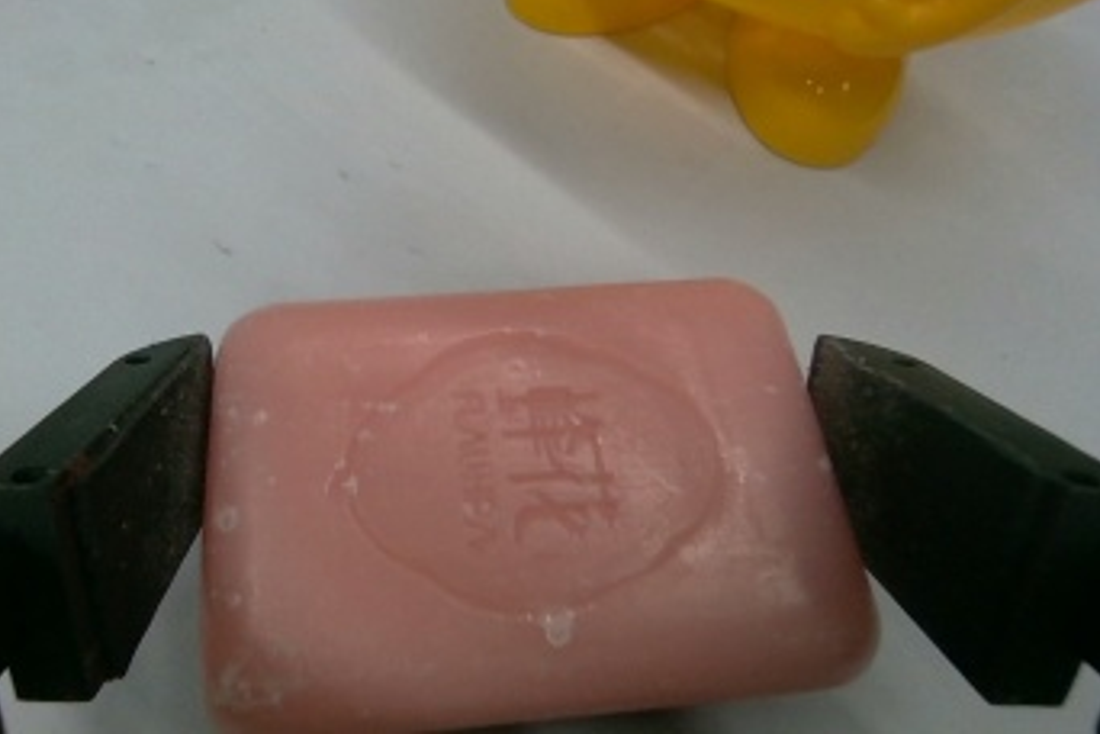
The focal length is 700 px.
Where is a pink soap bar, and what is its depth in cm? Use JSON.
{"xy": [525, 494], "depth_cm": 7.1}
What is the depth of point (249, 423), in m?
0.08
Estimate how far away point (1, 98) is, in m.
0.14
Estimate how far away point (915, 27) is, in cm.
10.7
